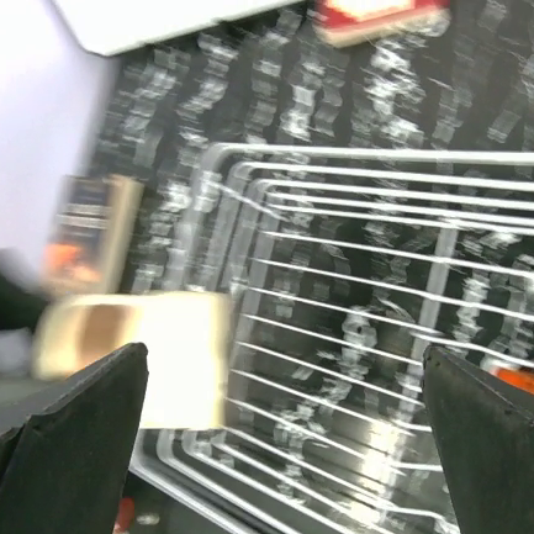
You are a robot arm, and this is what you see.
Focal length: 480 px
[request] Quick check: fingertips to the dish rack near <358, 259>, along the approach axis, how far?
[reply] approximately 10.1 inches
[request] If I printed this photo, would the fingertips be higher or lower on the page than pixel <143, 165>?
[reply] lower
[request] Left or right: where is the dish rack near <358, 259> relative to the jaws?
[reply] right
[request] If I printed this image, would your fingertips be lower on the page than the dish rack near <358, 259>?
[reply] yes
